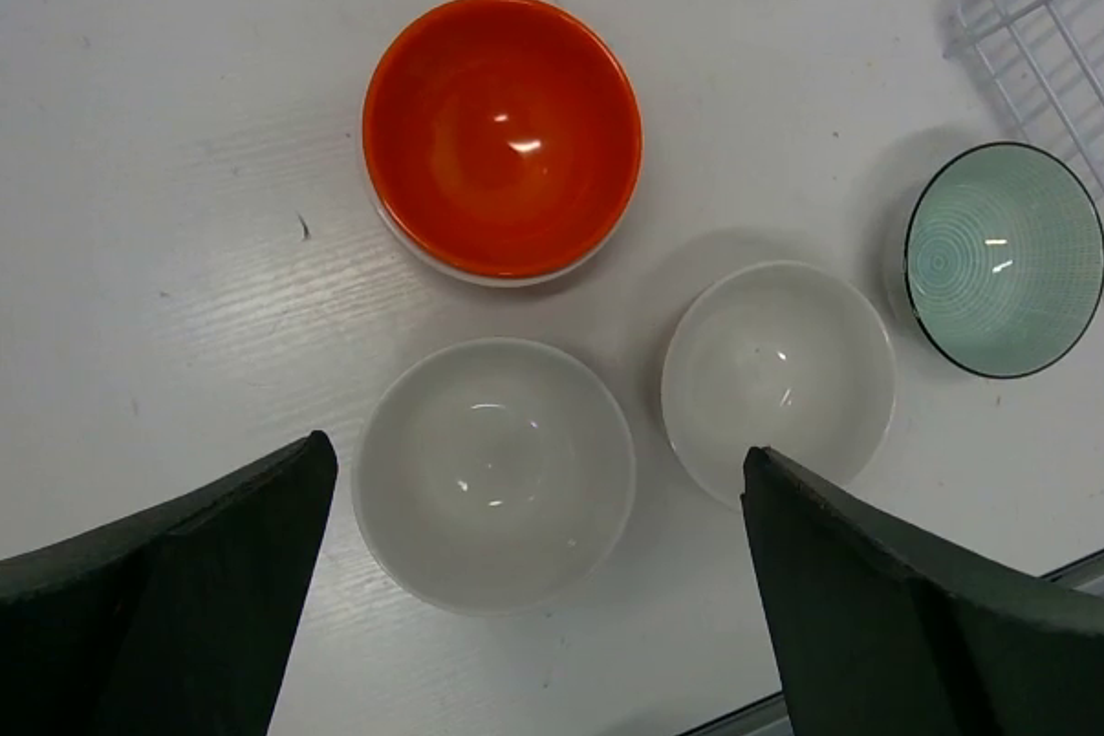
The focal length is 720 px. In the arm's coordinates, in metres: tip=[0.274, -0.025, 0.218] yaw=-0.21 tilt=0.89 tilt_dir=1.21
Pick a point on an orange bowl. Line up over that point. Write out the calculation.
Orange bowl: pixel (500, 136)
Spot straight below the gripper: (479, 407)
Offset right in the picture ≈ 0.006 m
Offset up in the picture ≈ 0.121 m
Picture right, in the arm's axes = (cos(yaw), sin(yaw)) = (cos(-0.21), sin(-0.21)) = (0.978, -0.208)
Picture up, in the arm's axes = (-sin(yaw), cos(yaw)) = (0.208, 0.978)
Move = offset right * picture right + offset up * picture up = 0.006 * (0.978, -0.208) + 0.121 * (0.208, 0.978) = (0.031, 0.117) m
New position = tip + move = (0.274, -0.025) + (0.031, 0.117) = (0.305, 0.092) m
Length of the move = sqrt(0.031^2 + 0.117^2) = 0.121 m
Already lined up (within 0.02 m)? 0.121 >= 0.02, so no
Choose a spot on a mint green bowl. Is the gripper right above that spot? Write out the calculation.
Mint green bowl: pixel (1004, 260)
Spot straight below the gripper: (479, 407)
Offset right in the picture ≈ 0.284 m
Offset up in the picture ≈ 0.080 m
Picture right, in the arm's axes = (cos(yaw), sin(yaw)) = (cos(-0.21), sin(-0.21)) = (0.978, -0.208)
Picture up, in the arm's axes = (-sin(yaw), cos(yaw)) = (0.208, 0.978)
Move = offset right * picture right + offset up * picture up = 0.284 * (0.978, -0.208) + 0.080 * (0.208, 0.978) = (0.294, 0.019) m
New position = tip + move = (0.274, -0.025) + (0.294, 0.019) = (0.568, -0.006) m
Length of the move = sqrt(0.294^2 + 0.019^2) = 0.295 m
Lined up (within 0.02 m)? 0.295 >= 0.02, so no
